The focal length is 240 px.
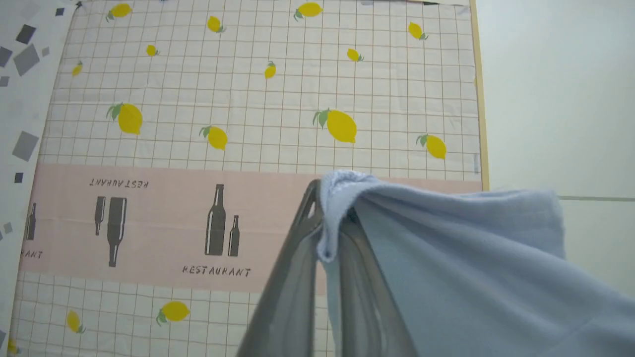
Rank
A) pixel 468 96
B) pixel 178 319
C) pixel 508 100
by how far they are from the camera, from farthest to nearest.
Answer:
1. pixel 508 100
2. pixel 468 96
3. pixel 178 319

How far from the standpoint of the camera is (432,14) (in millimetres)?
668

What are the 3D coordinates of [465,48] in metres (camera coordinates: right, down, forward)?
(0.406, -0.328, 0.649)

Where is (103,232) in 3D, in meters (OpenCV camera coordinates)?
(-0.524, 0.156, 0.588)

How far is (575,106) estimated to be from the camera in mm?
709

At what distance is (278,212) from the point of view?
0.592 meters

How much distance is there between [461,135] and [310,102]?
0.391 m

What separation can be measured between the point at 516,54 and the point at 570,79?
189mm

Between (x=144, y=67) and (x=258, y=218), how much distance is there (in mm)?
511

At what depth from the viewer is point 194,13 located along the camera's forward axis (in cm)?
67.2

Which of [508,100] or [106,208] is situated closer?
[106,208]

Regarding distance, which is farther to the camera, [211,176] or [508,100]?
[508,100]

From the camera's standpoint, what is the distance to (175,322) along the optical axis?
560mm

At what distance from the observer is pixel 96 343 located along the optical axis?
21.81 inches

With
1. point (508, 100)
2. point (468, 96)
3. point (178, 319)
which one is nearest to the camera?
point (178, 319)

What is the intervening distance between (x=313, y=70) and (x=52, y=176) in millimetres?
735

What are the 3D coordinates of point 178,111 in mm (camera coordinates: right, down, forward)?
(-352, -149, 627)

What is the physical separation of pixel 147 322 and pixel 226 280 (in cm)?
21.5

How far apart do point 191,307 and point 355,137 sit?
568 mm

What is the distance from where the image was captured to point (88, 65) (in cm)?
64.9

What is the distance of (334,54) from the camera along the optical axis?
2.132 ft

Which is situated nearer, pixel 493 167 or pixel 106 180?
pixel 106 180

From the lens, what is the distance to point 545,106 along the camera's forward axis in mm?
709
